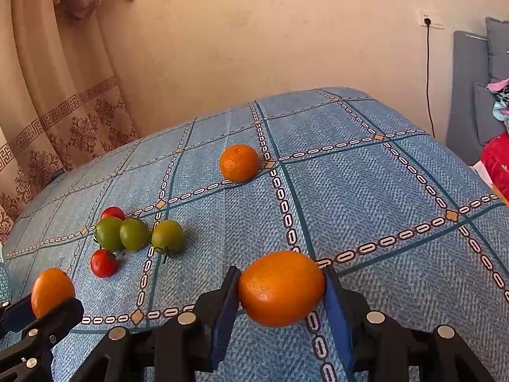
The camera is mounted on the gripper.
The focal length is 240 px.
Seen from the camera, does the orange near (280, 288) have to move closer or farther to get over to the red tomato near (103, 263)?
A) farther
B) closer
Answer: A
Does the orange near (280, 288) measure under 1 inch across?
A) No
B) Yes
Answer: A
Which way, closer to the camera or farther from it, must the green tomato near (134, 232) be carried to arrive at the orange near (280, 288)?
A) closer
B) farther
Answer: A
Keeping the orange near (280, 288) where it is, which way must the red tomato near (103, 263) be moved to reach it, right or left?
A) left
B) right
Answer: B
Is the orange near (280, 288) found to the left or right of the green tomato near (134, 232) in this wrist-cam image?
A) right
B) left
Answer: A
